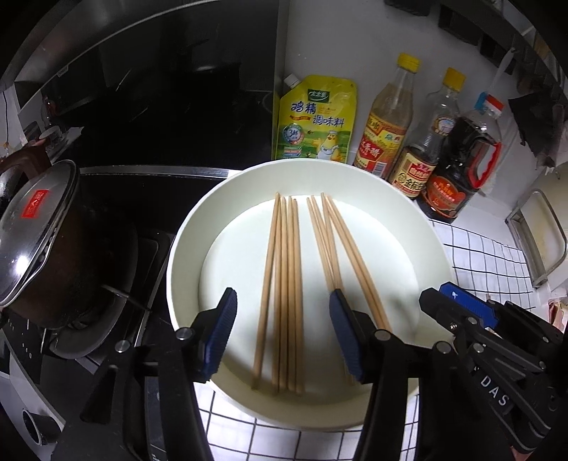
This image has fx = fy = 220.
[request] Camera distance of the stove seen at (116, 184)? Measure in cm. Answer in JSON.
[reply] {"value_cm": 34.5}
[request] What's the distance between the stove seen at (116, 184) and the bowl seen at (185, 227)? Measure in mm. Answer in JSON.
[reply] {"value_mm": 312}
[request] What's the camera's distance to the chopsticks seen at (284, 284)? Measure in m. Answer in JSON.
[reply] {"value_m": 0.223}
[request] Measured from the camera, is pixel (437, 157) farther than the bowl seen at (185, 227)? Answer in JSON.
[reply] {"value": true}
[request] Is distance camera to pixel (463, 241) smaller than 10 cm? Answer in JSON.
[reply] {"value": false}
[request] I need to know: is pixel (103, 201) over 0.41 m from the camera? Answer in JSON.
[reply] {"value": false}
